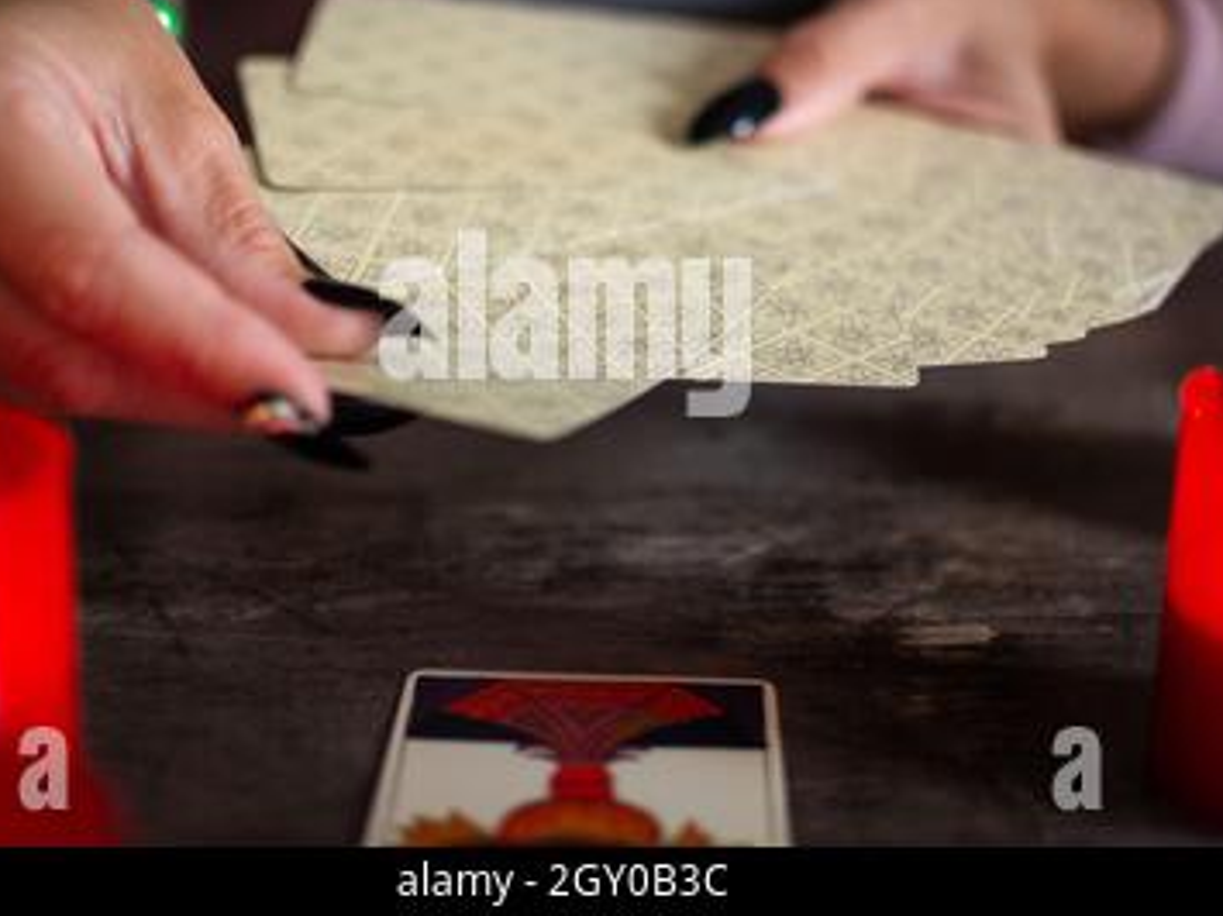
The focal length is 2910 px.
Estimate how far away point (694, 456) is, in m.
0.681
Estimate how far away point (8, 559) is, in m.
0.501
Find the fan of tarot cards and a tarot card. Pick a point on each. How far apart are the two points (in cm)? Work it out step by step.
Fan of tarot cards: pixel (663, 225), depth: about 64.4 cm
Tarot card: pixel (580, 762), depth: about 53.8 cm
Offset in the image plane: about 10.6 cm
Depth offset = 64.4 - 53.8 = 10.6 cm
Distance = sqrt(offset in the image plane^2 + depth offset^2) = sqrt(10.6^2 + 10.6^2) = 15.0 cm
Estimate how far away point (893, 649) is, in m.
0.589
